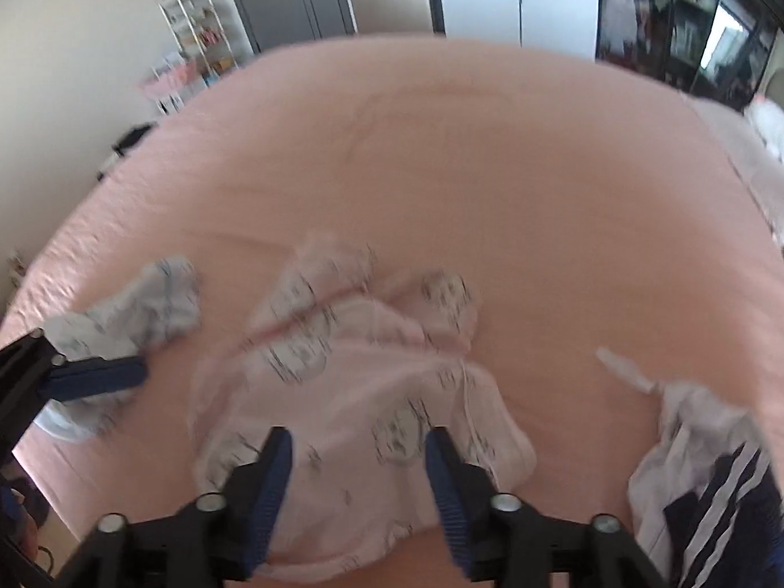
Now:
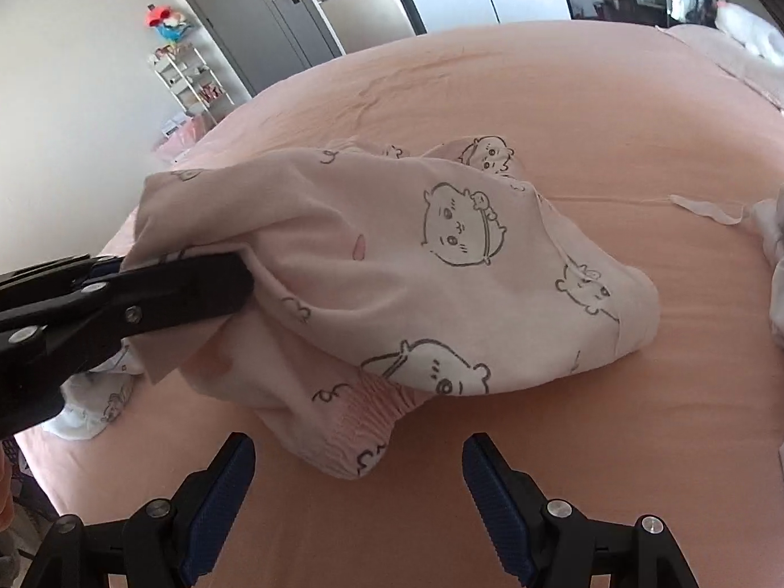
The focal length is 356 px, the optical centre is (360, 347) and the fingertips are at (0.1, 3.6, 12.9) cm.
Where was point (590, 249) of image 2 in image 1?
[496, 422]
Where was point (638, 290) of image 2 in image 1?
[518, 461]
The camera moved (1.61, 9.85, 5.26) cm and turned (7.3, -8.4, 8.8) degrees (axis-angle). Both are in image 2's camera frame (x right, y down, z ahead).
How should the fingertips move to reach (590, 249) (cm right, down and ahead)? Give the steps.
Same point in image 1: (496, 422)
Lens distortion: too large to triangulate
Depth ~ 14.1 cm
Right of the camera ~ 11.1 cm
Down from the camera ~ -4.7 cm
Offset = (right, down, depth) - fingertips = (11.1, -4.7, 14.1) - (0.1, 3.6, 12.9) = (11.0, -8.3, 1.2) cm
If I closed now, would that point be between the fingertips? no
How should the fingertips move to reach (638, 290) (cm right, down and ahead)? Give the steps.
Same point in image 1: (518, 461)
Lens distortion: too large to triangulate
Depth ~ 12.0 cm
Right of the camera ~ 12.3 cm
Down from the camera ~ -2.5 cm
Offset = (right, down, depth) - fingertips = (12.3, -2.5, 12.0) - (0.1, 3.6, 12.9) = (12.2, -6.1, -0.9) cm
If I closed now, would that point be between the fingertips? no
